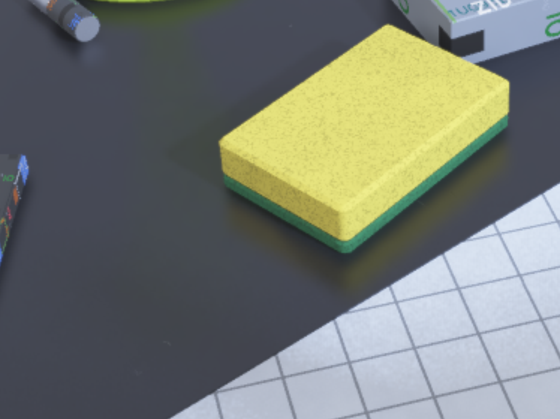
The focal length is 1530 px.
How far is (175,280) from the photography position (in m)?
0.61

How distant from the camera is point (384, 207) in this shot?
0.62m

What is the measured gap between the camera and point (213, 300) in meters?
0.60

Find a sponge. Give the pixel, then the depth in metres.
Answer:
[364, 136], 0.632 metres

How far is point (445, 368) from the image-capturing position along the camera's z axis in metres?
0.57

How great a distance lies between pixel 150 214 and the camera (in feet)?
2.11
